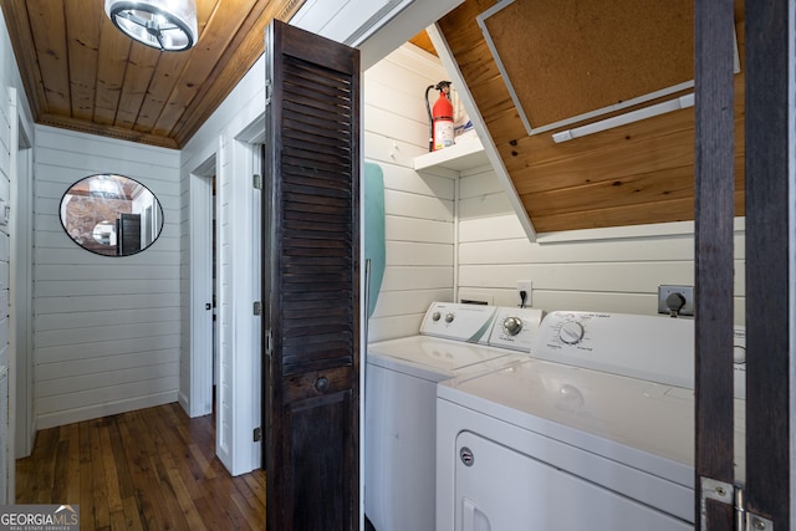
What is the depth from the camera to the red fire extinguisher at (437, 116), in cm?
208.2
